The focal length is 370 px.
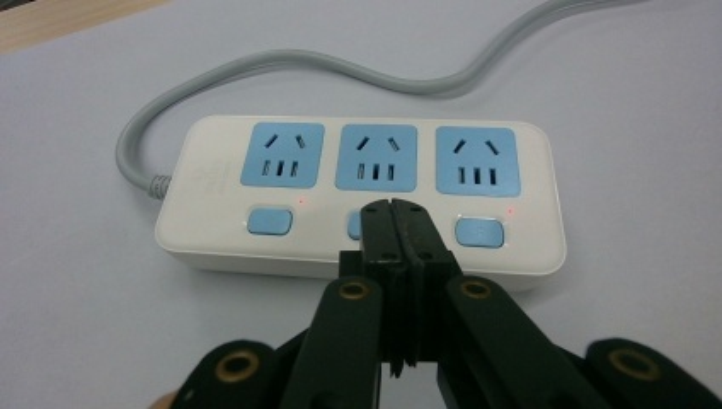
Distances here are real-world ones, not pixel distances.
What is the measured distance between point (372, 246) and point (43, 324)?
0.579ft

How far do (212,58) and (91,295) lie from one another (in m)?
0.155

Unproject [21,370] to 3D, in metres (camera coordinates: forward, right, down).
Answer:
(0.161, -0.149, 0.073)

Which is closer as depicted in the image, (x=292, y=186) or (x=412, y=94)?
(x=292, y=186)

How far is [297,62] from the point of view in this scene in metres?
0.230

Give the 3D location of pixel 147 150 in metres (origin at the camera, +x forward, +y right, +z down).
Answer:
(0.210, -0.122, -0.031)

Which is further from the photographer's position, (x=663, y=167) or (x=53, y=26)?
(x=53, y=26)

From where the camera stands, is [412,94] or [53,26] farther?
[53,26]

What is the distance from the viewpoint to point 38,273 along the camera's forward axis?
181mm

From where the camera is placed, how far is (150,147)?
211mm

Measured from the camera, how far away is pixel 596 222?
171mm

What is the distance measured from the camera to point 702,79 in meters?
0.202

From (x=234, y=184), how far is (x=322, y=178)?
0.039 meters

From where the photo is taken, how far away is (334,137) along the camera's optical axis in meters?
0.167

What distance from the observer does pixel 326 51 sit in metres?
0.233

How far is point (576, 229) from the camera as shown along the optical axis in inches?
6.71

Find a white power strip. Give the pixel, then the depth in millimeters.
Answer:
(358, 193), 153 millimeters

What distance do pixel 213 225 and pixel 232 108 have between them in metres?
0.094
